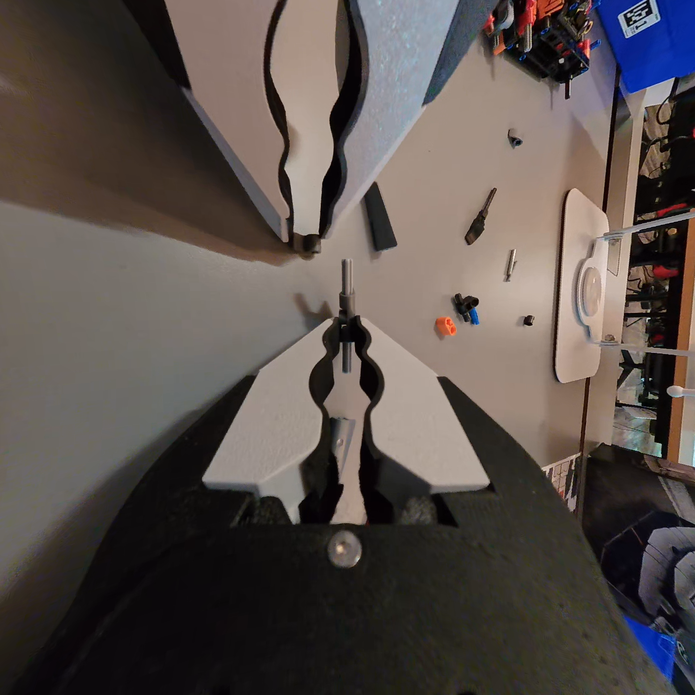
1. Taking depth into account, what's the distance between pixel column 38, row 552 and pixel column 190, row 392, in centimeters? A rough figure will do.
6 cm
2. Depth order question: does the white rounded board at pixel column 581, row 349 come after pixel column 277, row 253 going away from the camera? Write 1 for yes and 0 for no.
1
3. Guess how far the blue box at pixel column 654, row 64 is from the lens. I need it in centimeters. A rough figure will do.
39 cm
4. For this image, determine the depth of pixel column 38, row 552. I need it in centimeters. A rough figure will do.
9 cm
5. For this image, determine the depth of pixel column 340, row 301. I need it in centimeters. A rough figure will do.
13 cm
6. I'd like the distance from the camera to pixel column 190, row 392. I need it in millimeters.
117 mm
